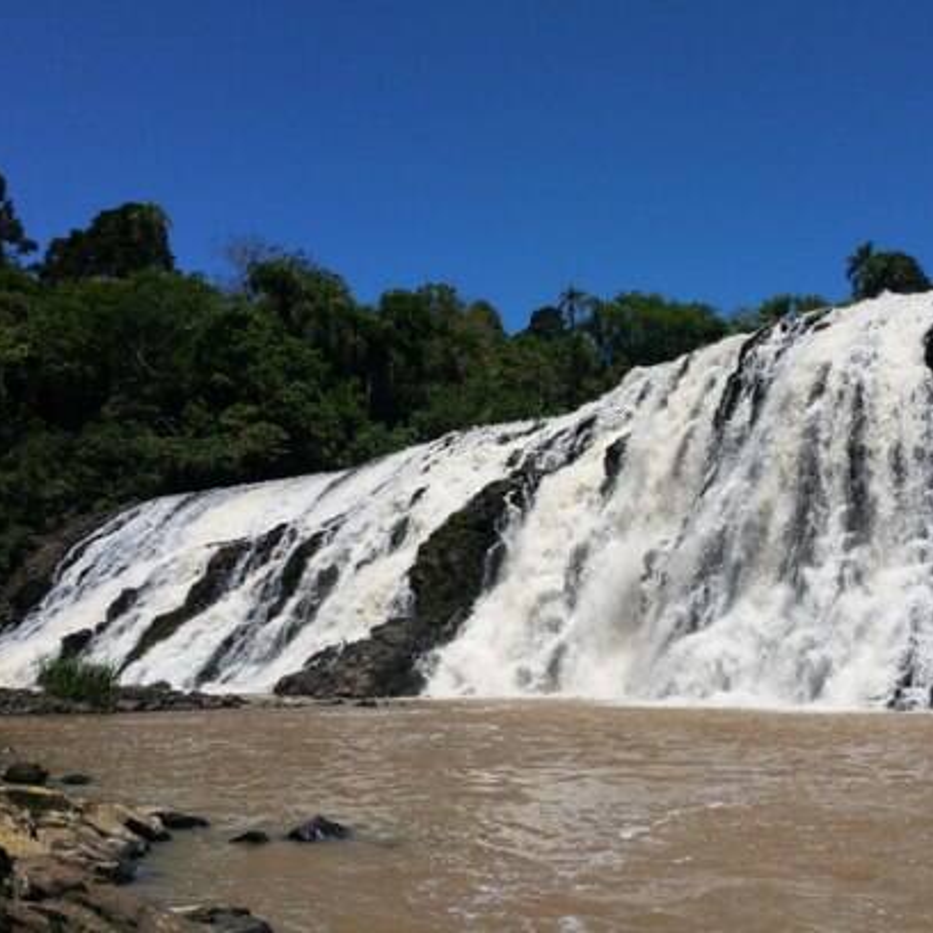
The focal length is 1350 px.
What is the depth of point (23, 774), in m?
10.516
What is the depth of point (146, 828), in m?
9.270
